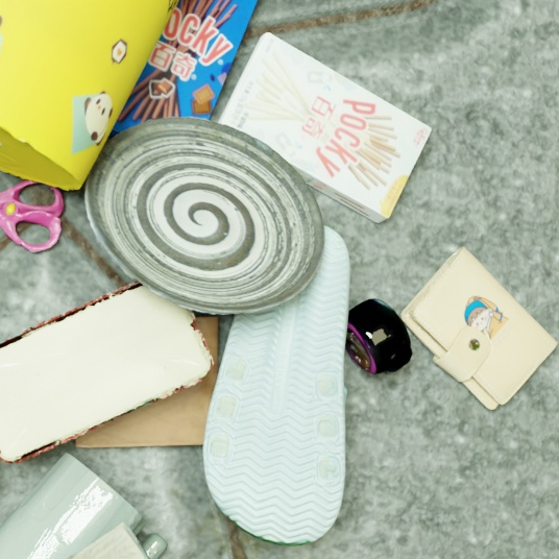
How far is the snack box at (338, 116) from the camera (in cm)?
76.3
